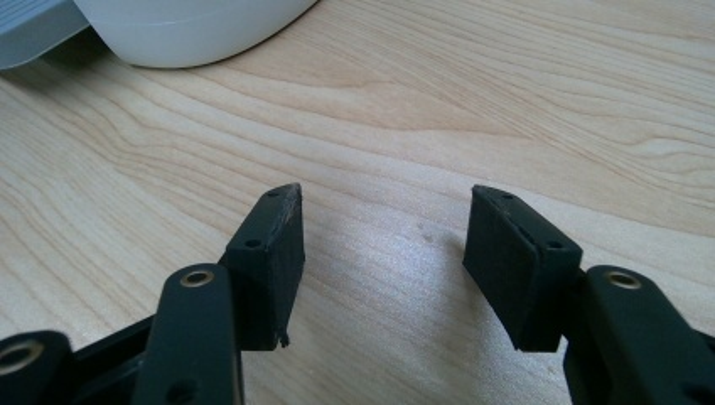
[request] Looking from the camera, how much further away is the point at x=643, y=17 than the point at x=290, y=367 in inches?
[reply] 2.9
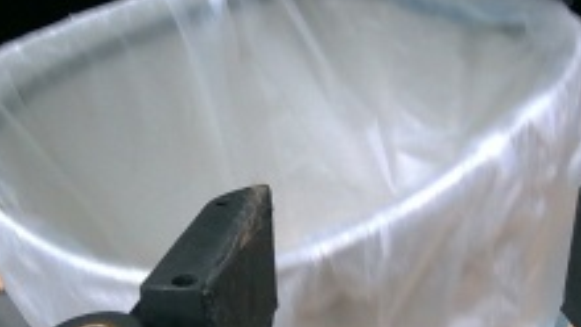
[request] Looking from the camera, how much further away is the point at x=149, y=14 than the point at x=545, y=93 in inches?
[reply] 4.3
